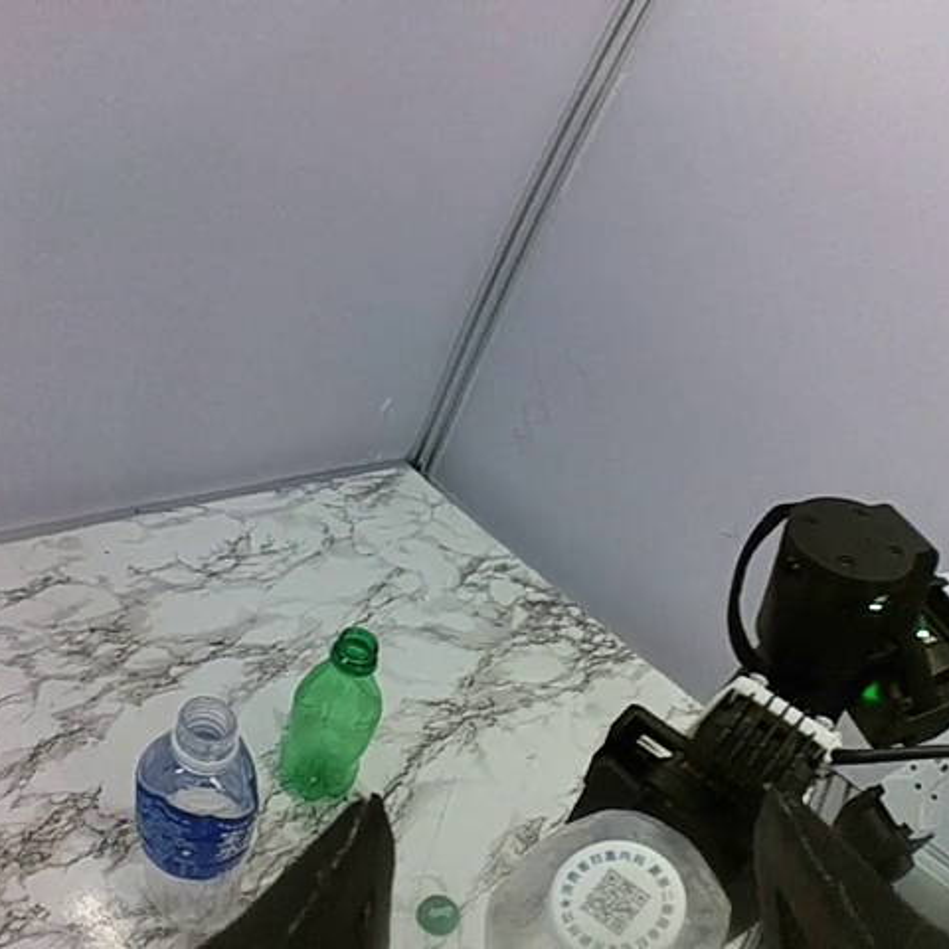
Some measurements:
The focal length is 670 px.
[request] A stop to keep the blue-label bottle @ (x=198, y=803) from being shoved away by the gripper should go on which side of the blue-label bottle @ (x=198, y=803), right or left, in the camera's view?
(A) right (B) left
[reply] B
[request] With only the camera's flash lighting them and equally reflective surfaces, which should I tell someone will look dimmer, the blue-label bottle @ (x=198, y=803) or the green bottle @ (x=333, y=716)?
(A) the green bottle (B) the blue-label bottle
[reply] A
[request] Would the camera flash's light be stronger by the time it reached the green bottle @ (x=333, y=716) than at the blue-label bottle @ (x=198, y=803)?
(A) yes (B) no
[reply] B
